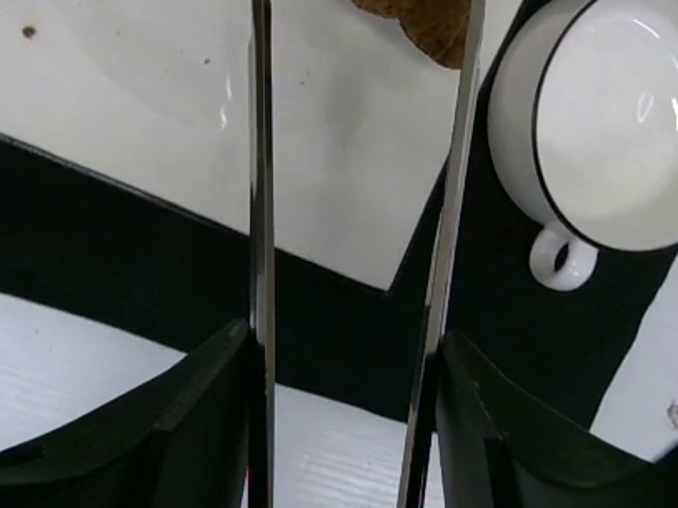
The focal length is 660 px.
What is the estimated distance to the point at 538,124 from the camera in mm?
282

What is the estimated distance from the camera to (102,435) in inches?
3.36

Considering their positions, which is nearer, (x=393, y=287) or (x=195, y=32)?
(x=195, y=32)

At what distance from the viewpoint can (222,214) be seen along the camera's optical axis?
0.26 metres

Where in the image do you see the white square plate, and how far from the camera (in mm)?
(89, 27), 238 mm

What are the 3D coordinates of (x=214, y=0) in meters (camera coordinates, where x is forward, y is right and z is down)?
(0.243, -0.046, -0.093)

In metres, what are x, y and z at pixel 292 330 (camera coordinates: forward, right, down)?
(0.282, -0.020, 0.033)

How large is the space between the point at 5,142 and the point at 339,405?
0.17 meters

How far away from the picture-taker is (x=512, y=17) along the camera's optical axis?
0.853 ft

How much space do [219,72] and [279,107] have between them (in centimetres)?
2.5

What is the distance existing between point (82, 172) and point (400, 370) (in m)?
0.16

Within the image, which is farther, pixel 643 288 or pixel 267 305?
pixel 643 288

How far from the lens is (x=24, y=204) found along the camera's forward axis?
0.25 m

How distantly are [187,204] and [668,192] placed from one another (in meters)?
0.20

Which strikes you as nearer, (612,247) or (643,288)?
(612,247)

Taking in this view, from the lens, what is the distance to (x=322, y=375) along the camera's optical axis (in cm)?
29.1

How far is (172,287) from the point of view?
0.27m

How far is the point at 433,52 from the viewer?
0.23 m

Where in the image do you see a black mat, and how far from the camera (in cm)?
(4, 229), 25.2 cm
